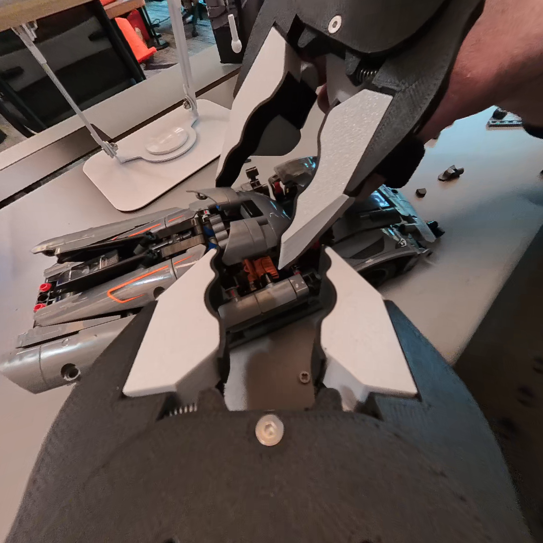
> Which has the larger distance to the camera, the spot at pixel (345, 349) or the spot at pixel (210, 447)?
The spot at pixel (345, 349).
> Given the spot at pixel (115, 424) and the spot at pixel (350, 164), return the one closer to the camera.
The spot at pixel (115, 424).
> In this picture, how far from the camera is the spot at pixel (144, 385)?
Approx. 0.061 metres.
